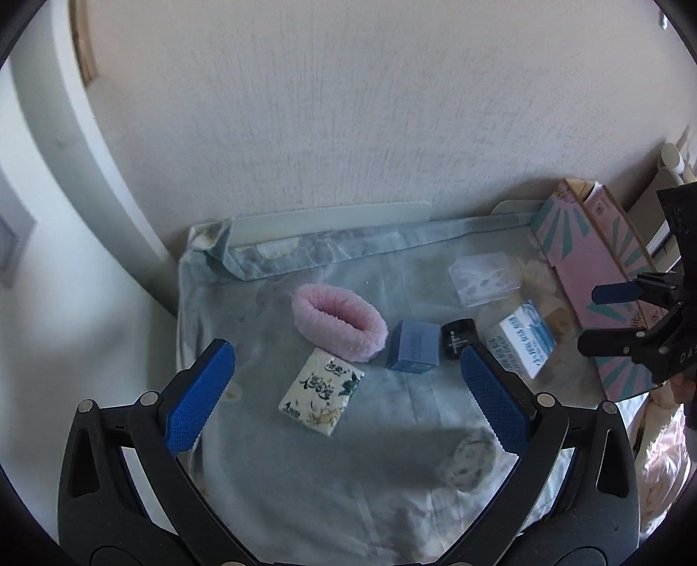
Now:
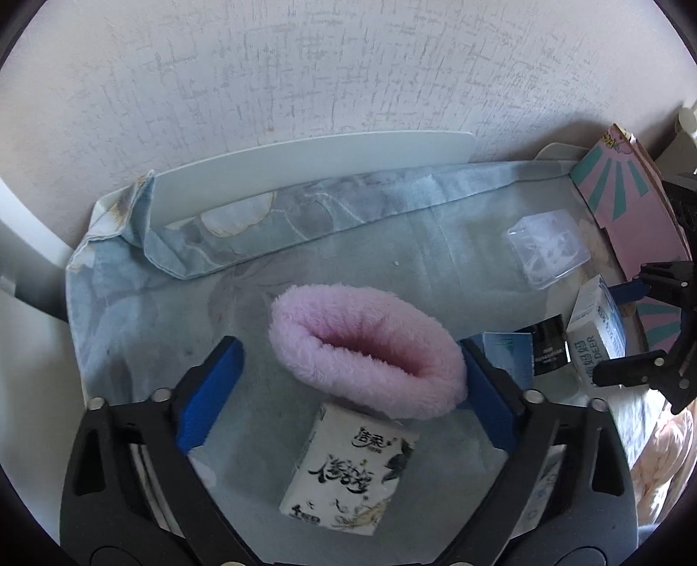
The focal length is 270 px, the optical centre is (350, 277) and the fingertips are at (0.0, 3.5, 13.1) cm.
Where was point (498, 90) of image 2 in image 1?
[443, 172]
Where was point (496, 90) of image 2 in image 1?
[441, 173]
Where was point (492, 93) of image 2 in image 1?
[438, 175]
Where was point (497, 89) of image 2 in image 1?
[442, 172]
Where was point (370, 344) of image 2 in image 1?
[339, 312]
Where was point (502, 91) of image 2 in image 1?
[447, 172]
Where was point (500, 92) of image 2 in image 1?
[445, 173]
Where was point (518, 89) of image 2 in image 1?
[460, 168]
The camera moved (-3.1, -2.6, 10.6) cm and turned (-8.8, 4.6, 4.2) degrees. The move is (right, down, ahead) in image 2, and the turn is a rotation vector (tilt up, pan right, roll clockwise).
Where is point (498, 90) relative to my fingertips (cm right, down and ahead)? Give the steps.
Same point in image 1: (443, 172)
Lens distortion: too large to triangulate
Depth by eye ~ 13.7 cm
Right of the camera ~ 10.7 cm
Down from the camera ~ -13.5 cm
From the fingertips = (right, down, depth) - fingertips = (10.7, -13.5, 13.7) - (0.0, 3.5, 13.1) = (10.7, -17.0, 0.6) cm
Would the fingertips close on that exact spot? no
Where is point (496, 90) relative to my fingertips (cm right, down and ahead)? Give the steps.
Same point in image 1: (441, 173)
Lens distortion: too large to triangulate
Depth by eye ~ 13.7 cm
Right of the camera ~ 10.4 cm
Down from the camera ~ -13.4 cm
From the fingertips = (right, down, depth) - fingertips = (10.4, -13.4, 13.7) - (0.0, 3.5, 13.1) = (10.4, -16.9, 0.6) cm
Would the fingertips close on that exact spot? no
